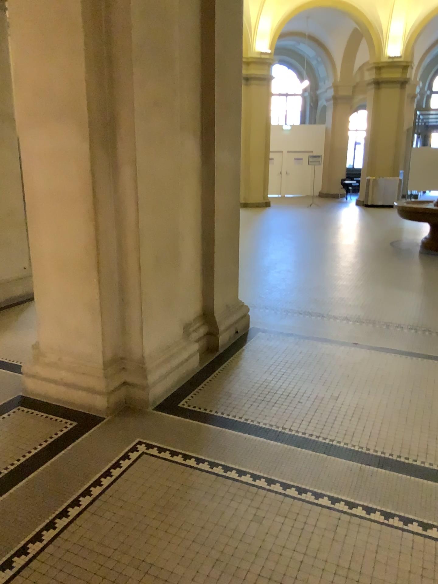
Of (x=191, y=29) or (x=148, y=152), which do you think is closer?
(x=148, y=152)

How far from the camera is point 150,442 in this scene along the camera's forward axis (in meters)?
2.75

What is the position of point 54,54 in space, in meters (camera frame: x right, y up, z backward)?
(-0.92, 1.30, -2.73)

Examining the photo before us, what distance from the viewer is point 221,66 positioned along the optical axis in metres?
3.73

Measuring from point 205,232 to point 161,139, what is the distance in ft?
3.40

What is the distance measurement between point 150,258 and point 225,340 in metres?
1.31

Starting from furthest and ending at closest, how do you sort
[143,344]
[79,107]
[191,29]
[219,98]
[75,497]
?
[219,98]
[191,29]
[143,344]
[79,107]
[75,497]

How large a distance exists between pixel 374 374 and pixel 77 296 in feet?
7.32

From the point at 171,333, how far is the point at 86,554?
5.55 ft

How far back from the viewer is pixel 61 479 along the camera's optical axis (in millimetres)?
2418

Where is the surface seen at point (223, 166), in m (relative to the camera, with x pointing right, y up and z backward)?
(0.04, 0.97, -3.94)

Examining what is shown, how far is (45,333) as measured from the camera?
3.25 m

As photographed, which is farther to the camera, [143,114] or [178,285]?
[178,285]

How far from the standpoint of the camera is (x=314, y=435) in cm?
283

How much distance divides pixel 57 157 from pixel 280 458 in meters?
2.16

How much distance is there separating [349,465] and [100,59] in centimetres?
262

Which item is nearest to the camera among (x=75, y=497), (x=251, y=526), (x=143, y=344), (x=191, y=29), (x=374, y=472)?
(x=251, y=526)

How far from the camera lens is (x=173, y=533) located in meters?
2.07

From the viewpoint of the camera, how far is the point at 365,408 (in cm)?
313

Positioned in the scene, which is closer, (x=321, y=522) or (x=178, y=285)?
(x=321, y=522)

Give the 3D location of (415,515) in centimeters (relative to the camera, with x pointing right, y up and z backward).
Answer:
(88, -103, -216)

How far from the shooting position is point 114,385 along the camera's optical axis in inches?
123

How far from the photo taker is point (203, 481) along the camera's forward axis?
7.91 feet
